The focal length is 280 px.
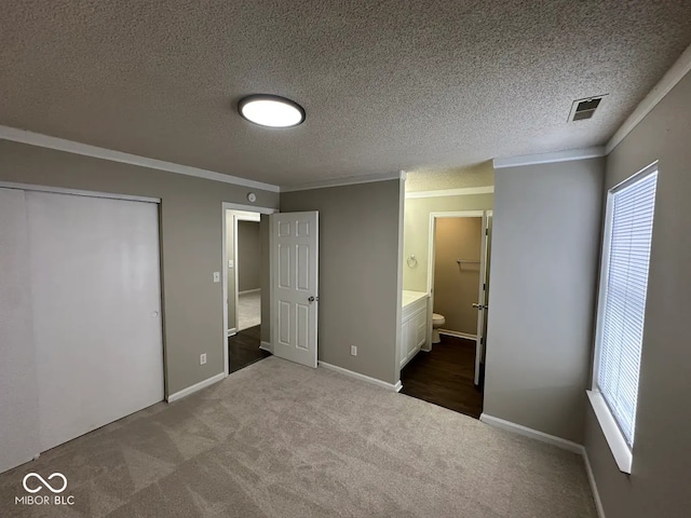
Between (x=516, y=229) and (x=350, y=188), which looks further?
(x=350, y=188)

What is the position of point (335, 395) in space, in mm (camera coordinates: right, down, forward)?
(-110, 1462, 3035)

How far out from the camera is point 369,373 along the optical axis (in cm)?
333

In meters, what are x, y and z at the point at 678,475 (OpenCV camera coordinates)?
(1.16, 0.76, 0.99)

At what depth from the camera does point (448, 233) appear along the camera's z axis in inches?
206

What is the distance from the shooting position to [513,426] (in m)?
2.50

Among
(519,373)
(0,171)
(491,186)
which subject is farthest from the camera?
(491,186)

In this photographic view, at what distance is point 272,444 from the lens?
2287 millimetres

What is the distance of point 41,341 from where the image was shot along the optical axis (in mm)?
2158

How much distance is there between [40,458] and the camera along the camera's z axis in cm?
211

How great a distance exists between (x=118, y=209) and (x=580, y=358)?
4.07 metres

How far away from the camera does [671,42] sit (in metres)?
1.01

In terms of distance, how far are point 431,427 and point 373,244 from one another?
6.16 feet

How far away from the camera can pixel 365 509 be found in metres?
1.74

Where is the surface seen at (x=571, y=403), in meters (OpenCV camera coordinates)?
(1.82, 1.16, 2.29)

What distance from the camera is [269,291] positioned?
13.6 feet

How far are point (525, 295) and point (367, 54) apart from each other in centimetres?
226

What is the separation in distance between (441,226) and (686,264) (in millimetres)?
4339

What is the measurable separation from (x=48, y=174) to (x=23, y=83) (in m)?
1.05

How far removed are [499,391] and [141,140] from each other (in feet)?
11.9

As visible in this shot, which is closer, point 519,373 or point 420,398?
point 519,373

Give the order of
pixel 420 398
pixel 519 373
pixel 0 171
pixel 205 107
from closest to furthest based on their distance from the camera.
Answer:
pixel 205 107 → pixel 0 171 → pixel 519 373 → pixel 420 398

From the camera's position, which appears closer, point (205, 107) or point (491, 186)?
point (205, 107)
